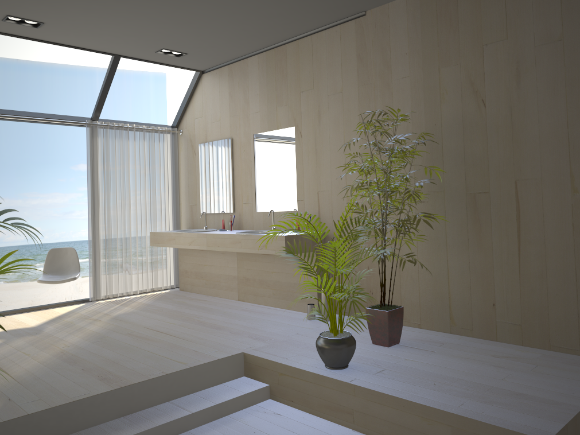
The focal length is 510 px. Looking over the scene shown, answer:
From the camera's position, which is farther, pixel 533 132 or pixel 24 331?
pixel 24 331

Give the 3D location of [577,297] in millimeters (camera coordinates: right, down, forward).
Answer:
(1879, 521, 3353)

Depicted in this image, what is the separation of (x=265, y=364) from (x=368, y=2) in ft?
9.98

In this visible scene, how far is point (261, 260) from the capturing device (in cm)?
539

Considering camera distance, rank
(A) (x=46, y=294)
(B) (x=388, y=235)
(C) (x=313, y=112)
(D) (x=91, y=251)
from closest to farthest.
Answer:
(B) (x=388, y=235)
(C) (x=313, y=112)
(D) (x=91, y=251)
(A) (x=46, y=294)

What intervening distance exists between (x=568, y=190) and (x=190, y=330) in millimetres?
3124

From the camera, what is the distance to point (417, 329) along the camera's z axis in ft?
13.7

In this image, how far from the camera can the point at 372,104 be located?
4.45 meters

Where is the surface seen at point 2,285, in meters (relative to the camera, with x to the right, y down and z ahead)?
(-8.07, 1.90, 14.38)

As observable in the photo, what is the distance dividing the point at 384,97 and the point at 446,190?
995mm

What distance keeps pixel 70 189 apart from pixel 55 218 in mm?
958

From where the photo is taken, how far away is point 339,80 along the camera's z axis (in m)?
4.70

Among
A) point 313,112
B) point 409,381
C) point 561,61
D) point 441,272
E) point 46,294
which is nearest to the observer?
point 409,381

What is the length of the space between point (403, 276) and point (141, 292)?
3426mm

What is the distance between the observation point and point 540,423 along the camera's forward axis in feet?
7.88

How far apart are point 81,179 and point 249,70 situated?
450 inches

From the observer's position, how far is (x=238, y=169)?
5.83 m

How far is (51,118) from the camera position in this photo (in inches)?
221

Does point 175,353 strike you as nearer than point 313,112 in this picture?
Yes

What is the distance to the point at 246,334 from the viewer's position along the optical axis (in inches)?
165

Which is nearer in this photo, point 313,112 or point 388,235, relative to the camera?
point 388,235

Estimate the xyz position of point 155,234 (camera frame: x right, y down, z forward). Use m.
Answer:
(-1.63, 0.20, 6.18)

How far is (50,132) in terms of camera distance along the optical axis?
14959mm
